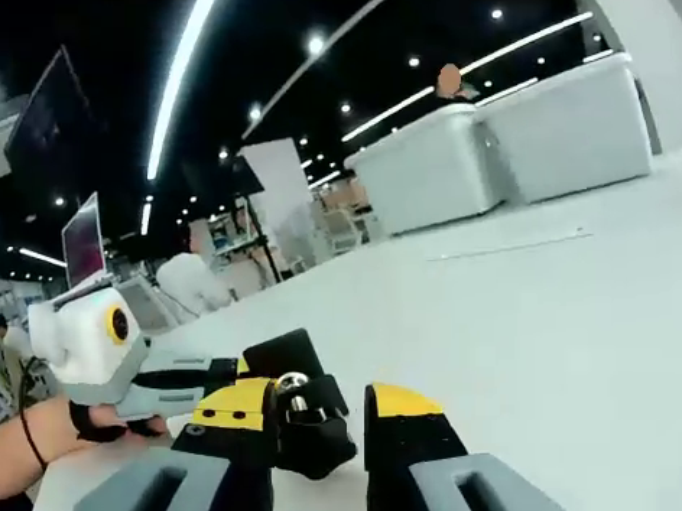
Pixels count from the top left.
Next: point <234, 18> or point <343, 361>, which is closer to the camera?
=> point <343, 361>
From this vantage point, how far off is point <266, 251>?
=> approx. 1.99 meters
How do point <77, 168> and point <137, 207> compare, which is closer to the camera?
=> point <77, 168>
